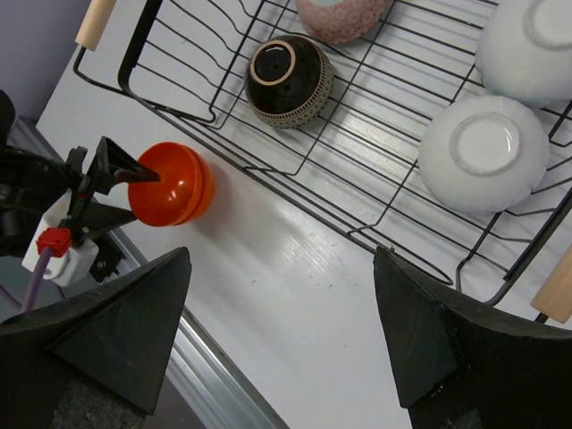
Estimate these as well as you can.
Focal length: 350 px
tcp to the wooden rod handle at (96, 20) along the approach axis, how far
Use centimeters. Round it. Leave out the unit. 28
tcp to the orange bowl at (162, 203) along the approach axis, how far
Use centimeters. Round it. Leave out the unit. 24
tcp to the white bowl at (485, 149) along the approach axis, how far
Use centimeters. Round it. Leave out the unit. 16
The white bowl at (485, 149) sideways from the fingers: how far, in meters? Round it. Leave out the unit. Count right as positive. 0.17
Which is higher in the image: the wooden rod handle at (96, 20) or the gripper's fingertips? the wooden rod handle at (96, 20)
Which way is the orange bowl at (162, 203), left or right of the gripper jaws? left
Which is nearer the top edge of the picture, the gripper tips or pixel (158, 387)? the gripper tips
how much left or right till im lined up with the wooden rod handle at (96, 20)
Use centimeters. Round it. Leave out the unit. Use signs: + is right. -19
